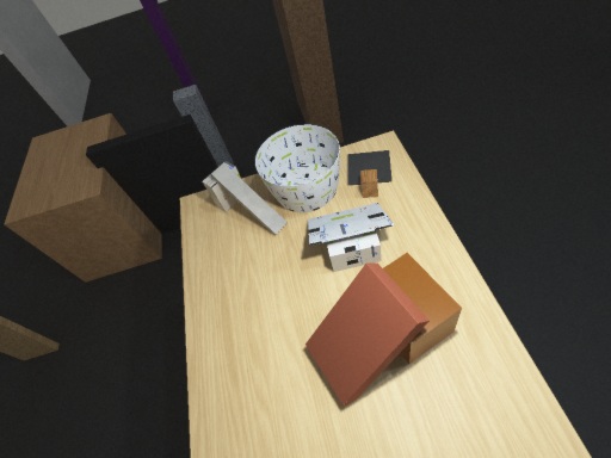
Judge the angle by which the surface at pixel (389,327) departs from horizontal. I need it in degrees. 43°
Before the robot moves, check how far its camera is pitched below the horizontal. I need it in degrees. 53°
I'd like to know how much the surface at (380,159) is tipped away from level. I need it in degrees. 0°
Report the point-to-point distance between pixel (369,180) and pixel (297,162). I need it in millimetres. 229 millimetres
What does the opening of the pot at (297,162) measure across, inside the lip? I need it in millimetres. 198 millimetres
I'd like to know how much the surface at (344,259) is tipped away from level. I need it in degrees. 89°
